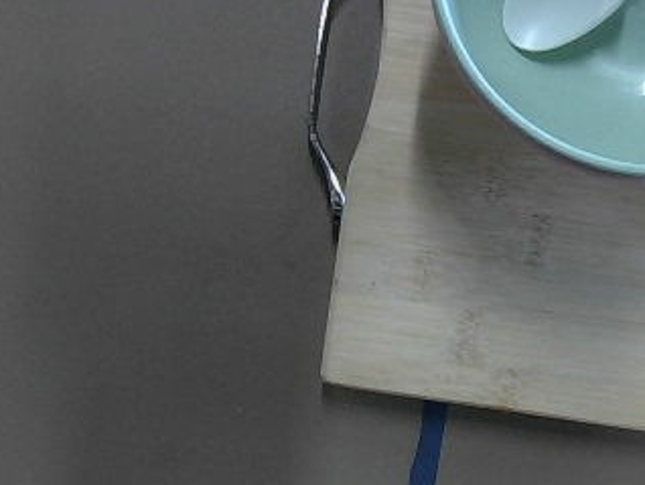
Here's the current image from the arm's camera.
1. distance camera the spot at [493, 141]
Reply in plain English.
About 339mm from the camera.
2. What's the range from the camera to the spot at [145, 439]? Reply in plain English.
Somewhere near 358mm.
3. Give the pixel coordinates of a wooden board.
[627, 315]
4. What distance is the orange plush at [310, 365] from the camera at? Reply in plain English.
There isn't an orange plush in this view.
